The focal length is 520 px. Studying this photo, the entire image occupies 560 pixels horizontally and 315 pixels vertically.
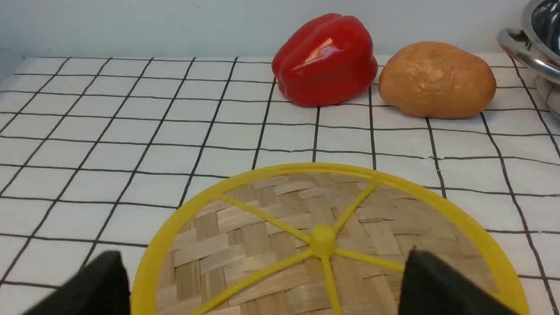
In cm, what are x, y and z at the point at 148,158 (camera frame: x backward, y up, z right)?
(-41.3, -0.1, -10.6)

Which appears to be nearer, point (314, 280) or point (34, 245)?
point (314, 280)

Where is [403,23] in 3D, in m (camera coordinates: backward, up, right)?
(-0.547, 0.139, 0.127)

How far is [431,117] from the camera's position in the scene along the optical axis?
0.45m

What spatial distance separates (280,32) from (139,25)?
0.15 metres

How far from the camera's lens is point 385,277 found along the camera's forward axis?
279 millimetres

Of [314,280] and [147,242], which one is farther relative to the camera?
[147,242]

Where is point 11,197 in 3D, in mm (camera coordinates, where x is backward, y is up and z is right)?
(-374, -29, -197)

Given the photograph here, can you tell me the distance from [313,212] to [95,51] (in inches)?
14.45

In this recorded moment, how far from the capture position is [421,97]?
1.411 ft

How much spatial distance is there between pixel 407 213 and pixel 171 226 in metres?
0.15

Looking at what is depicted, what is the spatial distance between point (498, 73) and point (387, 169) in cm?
19.7

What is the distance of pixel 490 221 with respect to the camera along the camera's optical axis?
0.35 m

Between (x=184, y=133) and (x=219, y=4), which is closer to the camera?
(x=184, y=133)

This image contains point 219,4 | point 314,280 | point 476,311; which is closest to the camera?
point 476,311

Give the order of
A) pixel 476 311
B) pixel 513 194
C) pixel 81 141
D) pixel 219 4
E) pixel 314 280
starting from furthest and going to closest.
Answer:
pixel 219 4 > pixel 81 141 > pixel 513 194 > pixel 314 280 > pixel 476 311

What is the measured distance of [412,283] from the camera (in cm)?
11.1

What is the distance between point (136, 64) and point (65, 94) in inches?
3.34

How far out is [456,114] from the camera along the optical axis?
1.435ft

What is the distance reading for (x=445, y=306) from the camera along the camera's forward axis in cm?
9.6

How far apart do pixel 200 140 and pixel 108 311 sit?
0.34m

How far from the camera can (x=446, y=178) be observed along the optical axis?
0.39 meters

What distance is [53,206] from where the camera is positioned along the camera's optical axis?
0.37m
